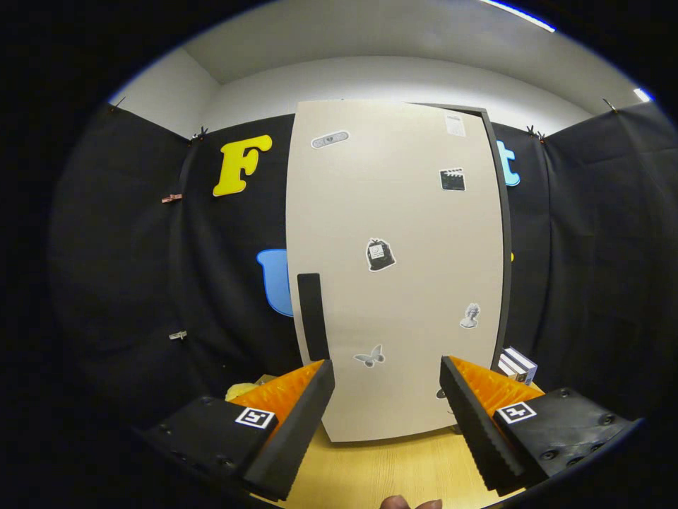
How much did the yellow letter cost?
Can't tell from the photo.
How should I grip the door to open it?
By the dark vertical strip on its left.
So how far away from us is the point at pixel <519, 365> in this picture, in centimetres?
41.1 centimeters
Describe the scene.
A pale door or panel with grey stickers, including a butterfly and a clapperboard, stands on a light wooden surface. Black curtains hang behind it, with colourful letters such as a yellow F partly hidden by the panel. Two black gripper jaws with orange inner parts reach in from the bottom, and fingertips show at the lower edge.
